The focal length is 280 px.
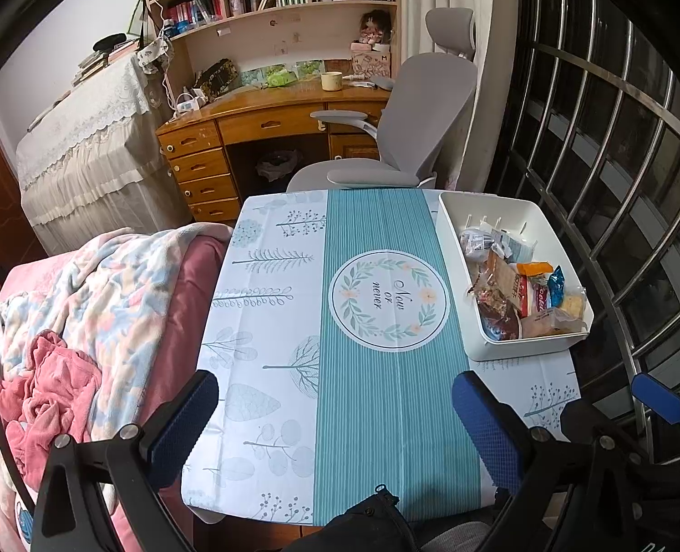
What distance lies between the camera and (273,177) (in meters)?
1.597

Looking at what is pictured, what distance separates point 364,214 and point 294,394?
39.9cm

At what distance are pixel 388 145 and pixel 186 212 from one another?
122.4 centimetres

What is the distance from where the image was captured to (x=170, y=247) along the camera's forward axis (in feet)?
2.202

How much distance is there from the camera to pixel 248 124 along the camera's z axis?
3.535ft

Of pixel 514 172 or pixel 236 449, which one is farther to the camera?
pixel 514 172

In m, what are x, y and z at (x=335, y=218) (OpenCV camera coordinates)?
(-0.010, -0.125, 0.598)

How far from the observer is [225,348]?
0.421 metres

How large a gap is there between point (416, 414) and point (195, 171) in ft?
4.709

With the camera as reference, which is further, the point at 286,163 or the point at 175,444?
the point at 286,163

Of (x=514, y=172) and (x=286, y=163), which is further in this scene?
(x=286, y=163)

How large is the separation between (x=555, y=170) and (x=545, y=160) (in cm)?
6.7

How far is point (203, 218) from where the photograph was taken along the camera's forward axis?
1.482 metres

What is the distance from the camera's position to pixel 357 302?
0.465 m

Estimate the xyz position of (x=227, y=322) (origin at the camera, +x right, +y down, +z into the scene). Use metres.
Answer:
(-0.193, 0.078, 0.450)

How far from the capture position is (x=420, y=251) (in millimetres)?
530

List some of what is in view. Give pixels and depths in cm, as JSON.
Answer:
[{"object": "table", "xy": [266, 349], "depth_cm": 41.8}, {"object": "grey office chair", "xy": [407, 122], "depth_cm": 80.7}, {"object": "white plastic bin", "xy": [459, 277], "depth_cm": 42.0}]

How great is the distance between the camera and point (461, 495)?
265 mm
